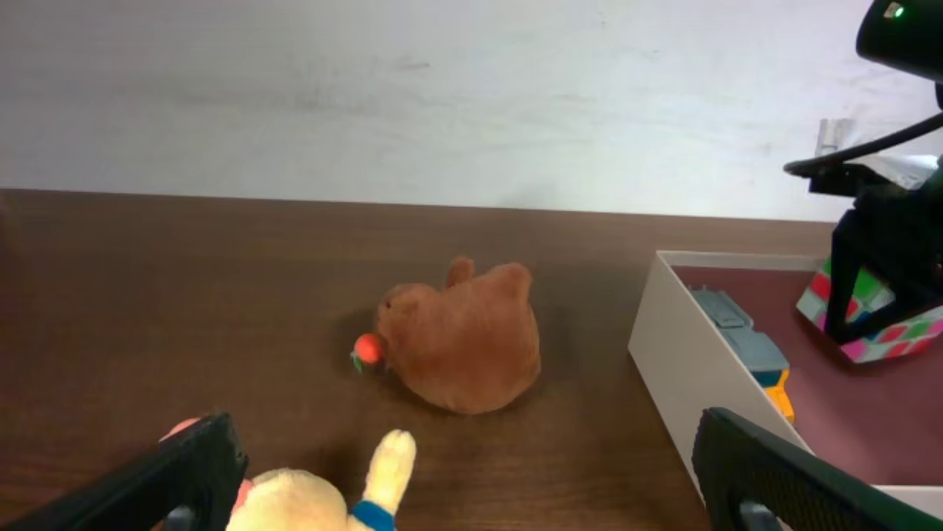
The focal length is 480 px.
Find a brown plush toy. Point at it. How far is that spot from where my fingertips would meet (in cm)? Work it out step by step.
Where the fingertips would meet: pixel (468, 436), depth ≈ 9.5 cm
Brown plush toy: pixel (460, 341), depth ≈ 29.7 cm
Ahead = object depth − fingertip depth = 29.7 − 9.5 = 20.2 cm
Right of the fingertips ≈ -0.7 cm
Down from the fingertips ≈ 1.3 cm
Straight-line distance = √(ahead² + right² + down²) = √(20.2² + (-0.7)² + 1.3²) = 20.3 cm
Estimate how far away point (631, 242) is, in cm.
56.8
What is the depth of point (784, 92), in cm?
57.4
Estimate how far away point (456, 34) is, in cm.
52.7
